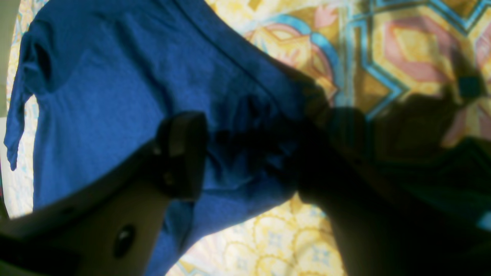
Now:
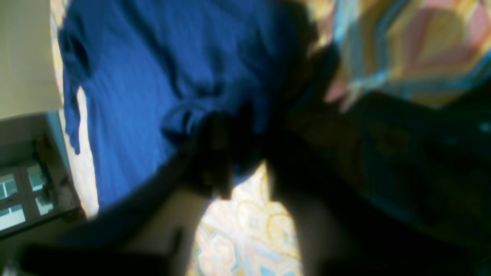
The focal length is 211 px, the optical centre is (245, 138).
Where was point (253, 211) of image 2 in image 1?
[243, 253]
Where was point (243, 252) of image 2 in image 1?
out of view
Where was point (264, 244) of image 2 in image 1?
out of view
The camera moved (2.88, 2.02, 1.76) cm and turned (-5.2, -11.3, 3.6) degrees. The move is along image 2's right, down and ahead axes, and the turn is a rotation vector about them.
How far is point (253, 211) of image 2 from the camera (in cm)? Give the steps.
Match in image 1: (243, 253)
Lens distortion: small
With the camera's turn undone = (243, 253) rotated by (5.2, 11.3, -3.6) degrees = (291, 230)
Shift in x = 291 - 253 = 38 px
Pixels from centre = 291 - 245 = 46 px
Depth = (focal length · move right - pixels from centre · move ahead) / shift = (211 · 2.88 - 46 · 1.76) / 38 = (607.68 - 80.96) / 38 = 526.72 / 38 = 13.9 cm
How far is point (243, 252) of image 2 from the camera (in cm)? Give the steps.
Match in image 1: out of view, so can't triangulate
Depth by eye ≈ 15.7 cm
